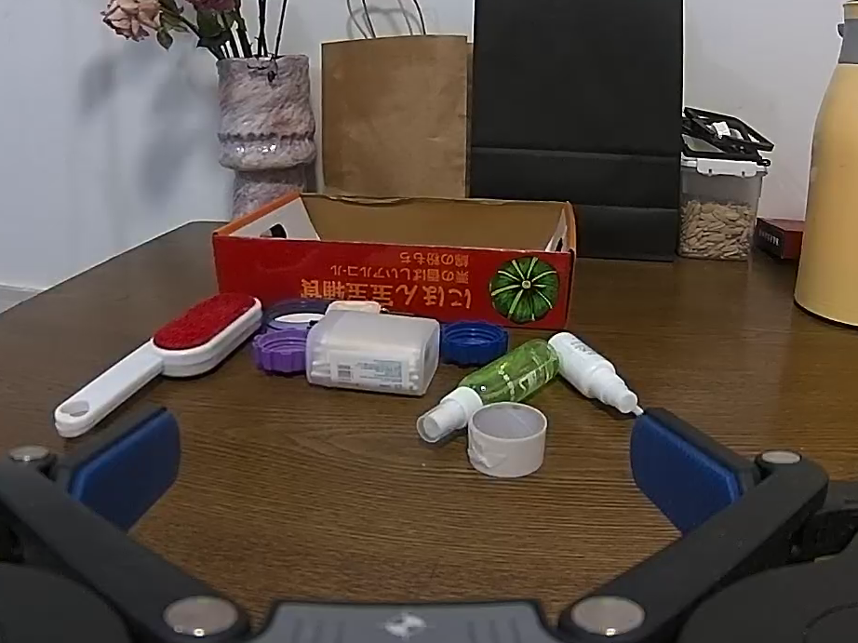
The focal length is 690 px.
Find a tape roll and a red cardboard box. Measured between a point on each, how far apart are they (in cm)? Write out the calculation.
Tape roll: pixel (506, 432), depth: about 40.1 cm
Red cardboard box: pixel (449, 260), depth: about 58.8 cm
Difference in the image plane: about 10.3 cm
Depth difference = 58.8 - 40.1 = 18.7 cm
Total distance = sqrt(difference in the image plane^2 + depth difference^2) = sqrt(10.3^2 + 18.7^2) = 21.3 cm
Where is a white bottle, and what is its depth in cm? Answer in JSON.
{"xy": [589, 373], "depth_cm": 45.5}
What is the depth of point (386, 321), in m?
0.504
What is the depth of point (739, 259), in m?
0.795
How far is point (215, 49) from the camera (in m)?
0.876
